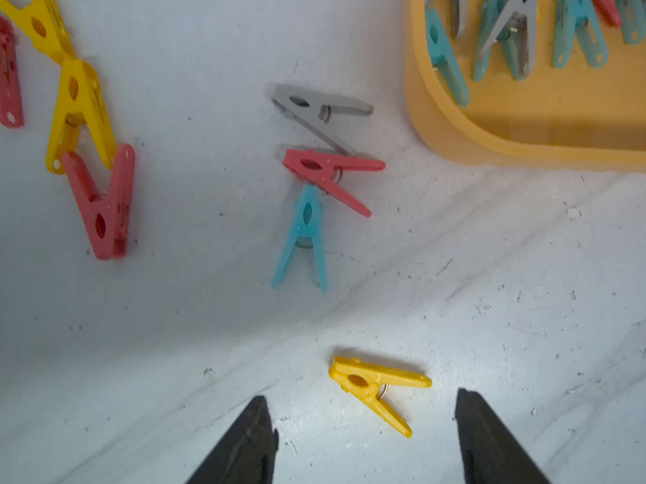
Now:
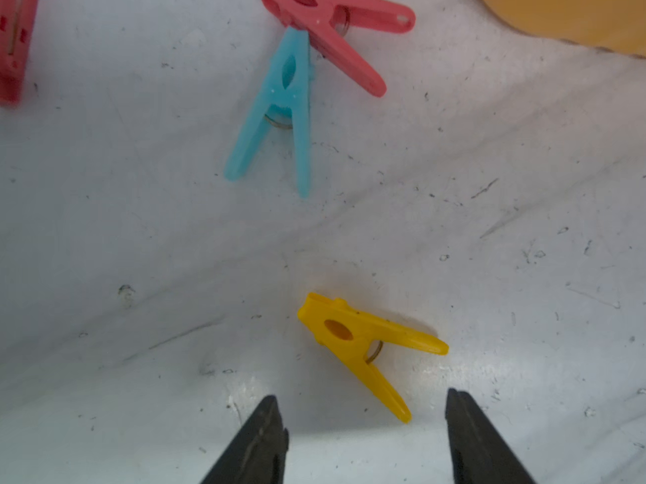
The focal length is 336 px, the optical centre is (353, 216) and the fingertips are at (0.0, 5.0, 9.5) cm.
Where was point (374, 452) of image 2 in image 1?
[390, 461]
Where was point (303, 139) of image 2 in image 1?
[321, 255]
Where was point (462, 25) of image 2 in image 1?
[417, 159]
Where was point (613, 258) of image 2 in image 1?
[537, 302]
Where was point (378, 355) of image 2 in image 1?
[385, 393]
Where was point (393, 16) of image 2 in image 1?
[370, 166]
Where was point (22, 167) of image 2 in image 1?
[132, 297]
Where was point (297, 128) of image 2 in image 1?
[315, 248]
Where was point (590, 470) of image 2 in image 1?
[540, 452]
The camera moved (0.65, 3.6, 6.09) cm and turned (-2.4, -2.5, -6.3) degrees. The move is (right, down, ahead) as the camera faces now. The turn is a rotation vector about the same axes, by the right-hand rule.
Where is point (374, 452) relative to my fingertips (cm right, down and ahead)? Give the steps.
Match in image 1: (390, 461)
Lens distortion: small
Corrected for the turn = (390, 461) rotated by (2.4, 2.5, 6.3) degrees = (378, 444)
Parallax in y = 444 - 452 = -8 px, too small to triangulate
Depth: about 13.0 cm
Right of the camera: about 0.8 cm
Down from the camera: about 8.6 cm
Offset = (right, down, depth) - fingertips = (0.8, 8.6, 13.0) - (0.0, 5.0, 9.5) = (0.8, 3.6, 3.5) cm
Is that point where the fingertips would close? no
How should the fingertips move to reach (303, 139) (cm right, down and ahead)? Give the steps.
Match in image 1: (321, 255)
Lens distortion: small, but non-square pixels can throw off triangulation
Depth: about 11.7 cm
Right of the camera: about -1.7 cm
Down from the camera: about -2.5 cm
Offset = (right, down, depth) - fingertips = (-1.7, -2.5, 11.7) - (0.0, 5.0, 9.5) = (-1.7, -7.5, 2.2) cm
Is that point where the fingertips would close? no
